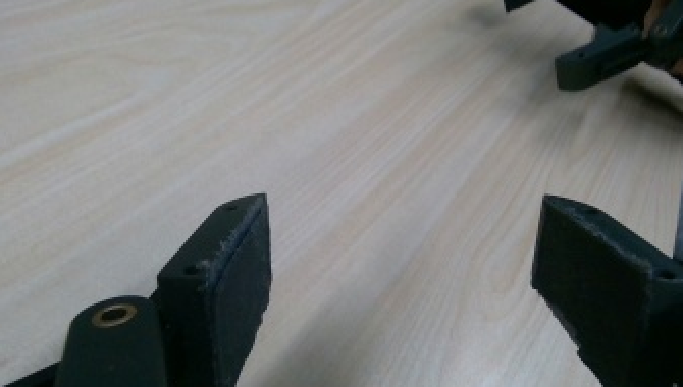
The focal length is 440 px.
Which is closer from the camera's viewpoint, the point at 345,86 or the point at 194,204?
the point at 194,204

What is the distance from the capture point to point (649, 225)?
0.225 metres

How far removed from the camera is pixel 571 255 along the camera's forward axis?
0.084 meters

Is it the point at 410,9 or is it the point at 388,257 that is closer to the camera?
the point at 388,257

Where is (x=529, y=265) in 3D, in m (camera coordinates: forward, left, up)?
(0.184, -0.080, -0.031)

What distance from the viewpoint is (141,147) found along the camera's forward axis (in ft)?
0.542

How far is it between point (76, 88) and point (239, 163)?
0.221 ft

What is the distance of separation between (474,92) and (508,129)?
0.098 feet

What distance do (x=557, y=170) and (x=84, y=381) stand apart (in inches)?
9.10

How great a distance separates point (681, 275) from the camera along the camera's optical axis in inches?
2.50

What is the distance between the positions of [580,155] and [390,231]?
140 mm

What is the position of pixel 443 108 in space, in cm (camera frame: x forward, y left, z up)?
(23.3, -5.4, 4.5)

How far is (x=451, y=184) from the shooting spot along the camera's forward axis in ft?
0.655

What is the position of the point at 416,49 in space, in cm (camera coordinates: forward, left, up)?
(26.0, -4.5, 8.5)

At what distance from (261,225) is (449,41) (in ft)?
0.746

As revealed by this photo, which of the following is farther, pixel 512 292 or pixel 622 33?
pixel 622 33

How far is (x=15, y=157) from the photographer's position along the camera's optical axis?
14.9 centimetres

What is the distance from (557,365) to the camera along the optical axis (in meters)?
0.158

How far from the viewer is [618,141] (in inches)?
10.44

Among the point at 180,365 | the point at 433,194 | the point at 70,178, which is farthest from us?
the point at 433,194

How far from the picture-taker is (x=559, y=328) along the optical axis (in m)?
0.168

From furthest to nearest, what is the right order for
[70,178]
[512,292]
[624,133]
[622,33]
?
[624,133], [622,33], [512,292], [70,178]

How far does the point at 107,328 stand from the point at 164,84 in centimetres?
14.4
